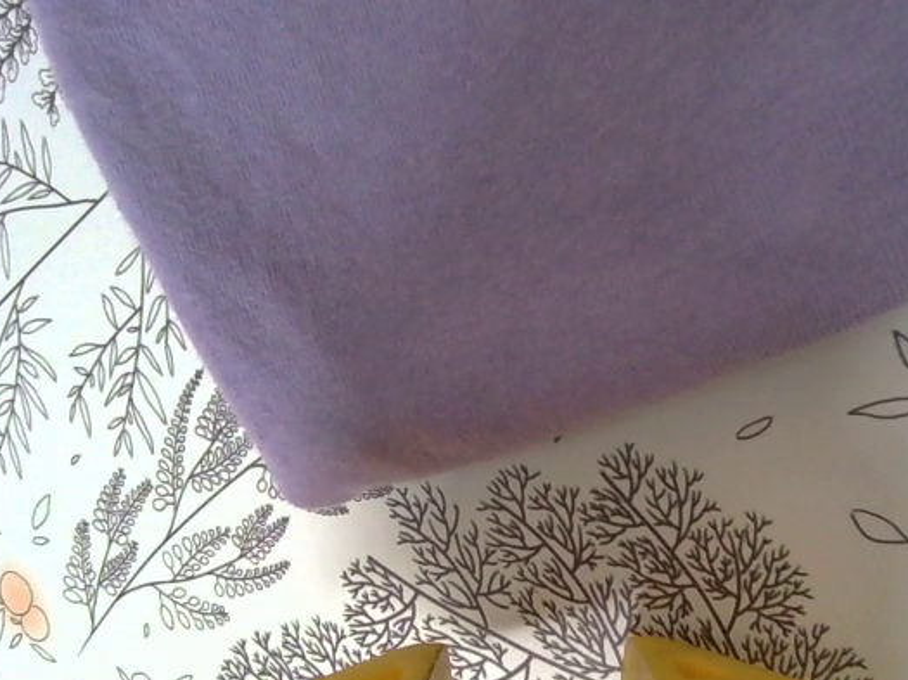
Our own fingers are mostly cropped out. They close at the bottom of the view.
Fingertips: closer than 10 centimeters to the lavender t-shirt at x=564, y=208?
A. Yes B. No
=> A.
